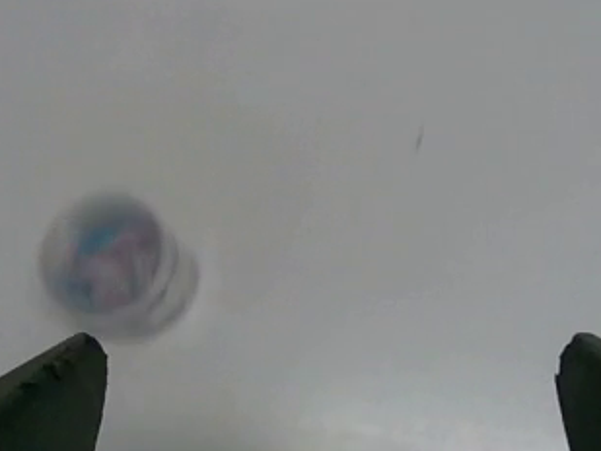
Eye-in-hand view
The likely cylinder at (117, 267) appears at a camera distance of 0.355 m.
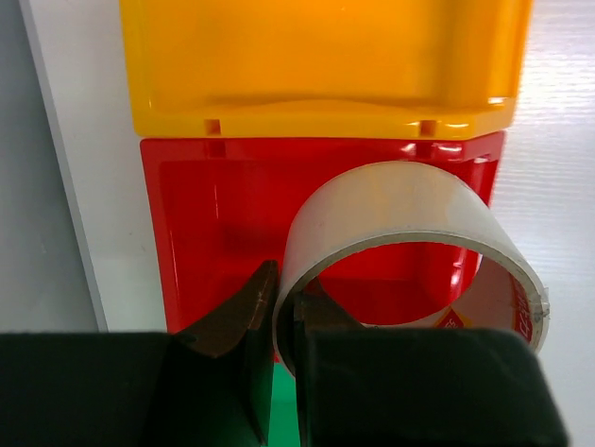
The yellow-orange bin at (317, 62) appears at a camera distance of 0.213 m.
